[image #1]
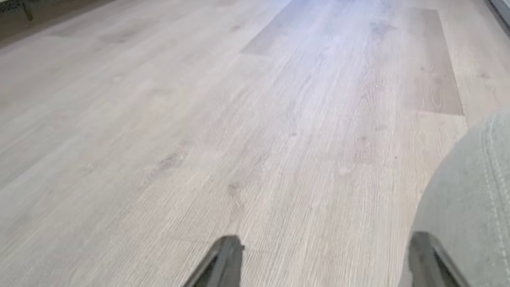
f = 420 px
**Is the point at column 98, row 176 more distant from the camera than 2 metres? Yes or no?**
no

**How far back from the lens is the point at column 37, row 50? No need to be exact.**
1.5 metres

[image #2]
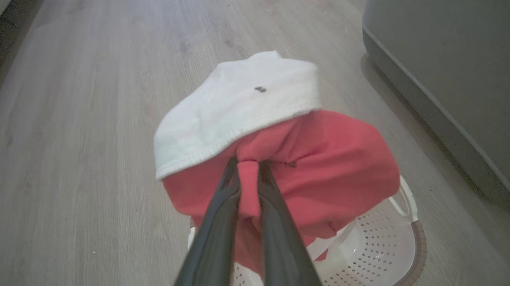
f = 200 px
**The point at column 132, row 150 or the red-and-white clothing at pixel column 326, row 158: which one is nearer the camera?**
the red-and-white clothing at pixel column 326, row 158

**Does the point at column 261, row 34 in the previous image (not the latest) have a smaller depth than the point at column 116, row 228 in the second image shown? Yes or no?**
no

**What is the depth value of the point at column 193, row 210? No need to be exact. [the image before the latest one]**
0.8 metres

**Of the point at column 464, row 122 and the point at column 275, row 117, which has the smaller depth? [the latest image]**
the point at column 275, row 117

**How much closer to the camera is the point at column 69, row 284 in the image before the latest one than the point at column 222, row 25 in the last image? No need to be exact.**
0.1 metres

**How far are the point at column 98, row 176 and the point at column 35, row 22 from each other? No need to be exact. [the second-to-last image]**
1.2 metres

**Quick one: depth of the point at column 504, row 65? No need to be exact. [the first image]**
1.3 metres

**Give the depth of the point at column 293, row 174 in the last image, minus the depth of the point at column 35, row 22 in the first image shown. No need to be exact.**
-1.7 metres

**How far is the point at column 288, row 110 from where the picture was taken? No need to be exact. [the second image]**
0.1 metres

